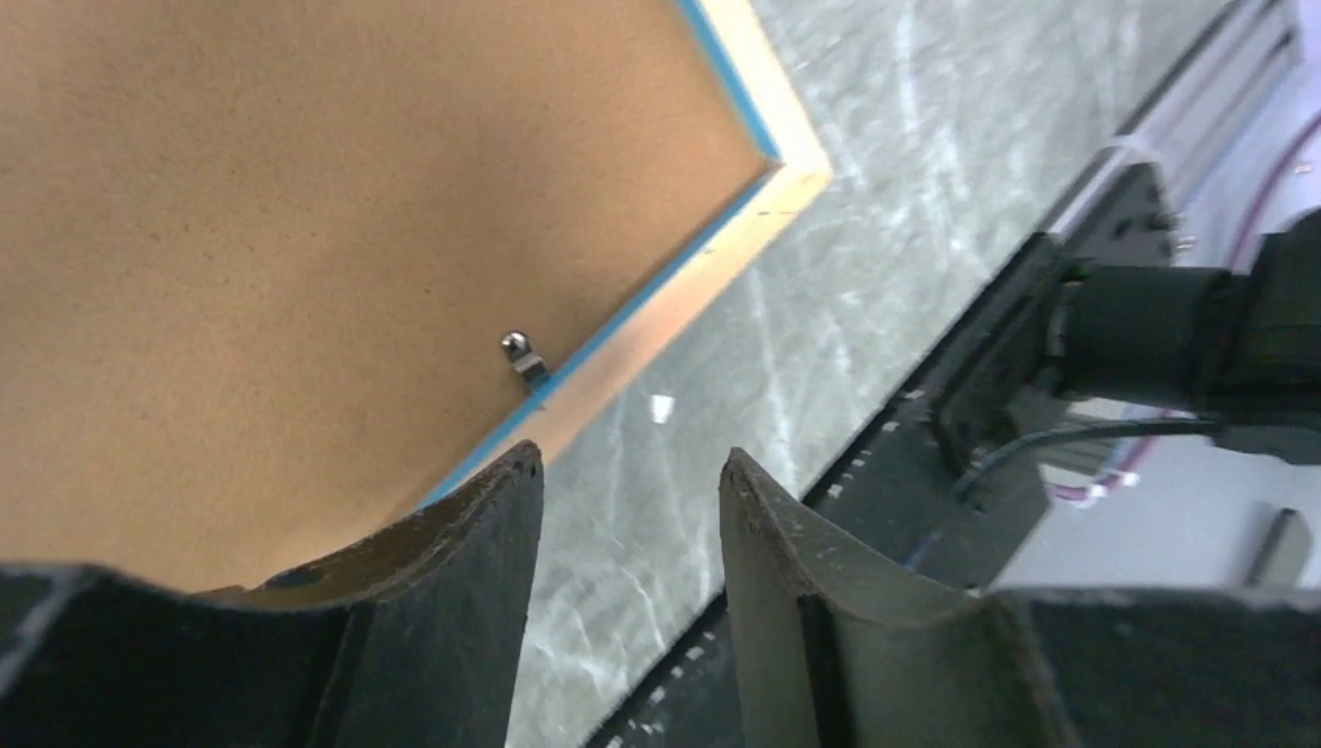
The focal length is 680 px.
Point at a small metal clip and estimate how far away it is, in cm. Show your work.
Position in the image: (525, 359)
Opposite edges: (506, 333), (543, 386)
Size in pixels = sqrt((543 - 506)^2 + (386 - 333)^2) = 65 px
Real size: about 1.9 cm
Depth = focal length * real size / size in pixels = 680 * 1.9 / 65 = 19.9 cm
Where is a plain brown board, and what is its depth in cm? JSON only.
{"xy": [327, 186], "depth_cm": 16.5}
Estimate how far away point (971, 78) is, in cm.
28.0
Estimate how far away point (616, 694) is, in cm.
23.3
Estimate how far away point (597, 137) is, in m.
0.199
